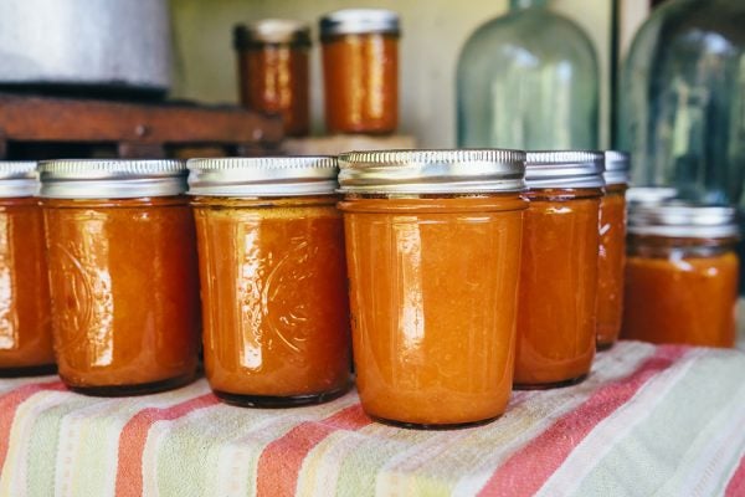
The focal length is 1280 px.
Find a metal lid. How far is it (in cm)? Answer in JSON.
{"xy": [431, 172], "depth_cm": 48.1}
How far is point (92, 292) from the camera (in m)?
0.555
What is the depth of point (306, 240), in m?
0.531
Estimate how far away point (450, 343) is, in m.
0.494
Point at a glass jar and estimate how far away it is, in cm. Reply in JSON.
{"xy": [433, 280], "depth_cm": 49.0}
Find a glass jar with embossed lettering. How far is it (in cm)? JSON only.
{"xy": [271, 278], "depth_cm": 52.9}
